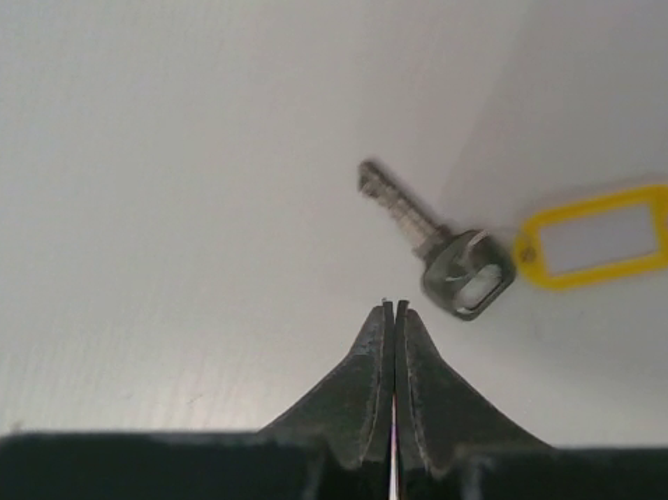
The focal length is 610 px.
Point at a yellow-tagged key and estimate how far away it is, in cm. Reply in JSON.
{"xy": [603, 238], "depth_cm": 16.5}
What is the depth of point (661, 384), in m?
0.17
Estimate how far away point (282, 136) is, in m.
0.17
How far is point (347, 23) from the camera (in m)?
0.17
